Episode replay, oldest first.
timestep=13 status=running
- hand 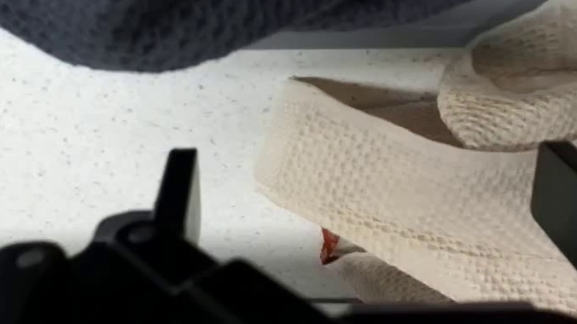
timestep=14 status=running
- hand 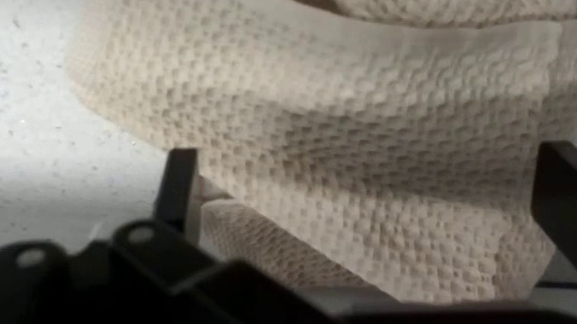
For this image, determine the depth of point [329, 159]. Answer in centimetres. 19.4
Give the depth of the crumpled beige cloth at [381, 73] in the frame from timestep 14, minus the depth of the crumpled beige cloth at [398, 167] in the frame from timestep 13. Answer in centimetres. -10.2
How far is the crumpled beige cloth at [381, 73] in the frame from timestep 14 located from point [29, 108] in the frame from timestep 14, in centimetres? 15.8
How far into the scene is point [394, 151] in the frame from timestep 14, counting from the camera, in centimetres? 18.9
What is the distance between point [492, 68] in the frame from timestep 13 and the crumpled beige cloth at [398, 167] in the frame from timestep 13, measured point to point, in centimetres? 5.7
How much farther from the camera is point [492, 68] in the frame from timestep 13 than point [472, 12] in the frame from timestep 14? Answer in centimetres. 8.2
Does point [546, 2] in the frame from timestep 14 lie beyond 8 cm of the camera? yep
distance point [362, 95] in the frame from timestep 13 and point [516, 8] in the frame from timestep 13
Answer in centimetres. 8.0
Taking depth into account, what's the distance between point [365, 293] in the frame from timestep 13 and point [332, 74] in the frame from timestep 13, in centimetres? 18.9
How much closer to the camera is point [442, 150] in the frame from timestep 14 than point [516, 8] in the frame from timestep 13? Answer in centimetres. 5.7
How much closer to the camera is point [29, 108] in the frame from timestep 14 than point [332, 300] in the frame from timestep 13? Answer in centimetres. 18.7
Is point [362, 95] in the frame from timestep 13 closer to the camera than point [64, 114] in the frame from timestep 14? nope
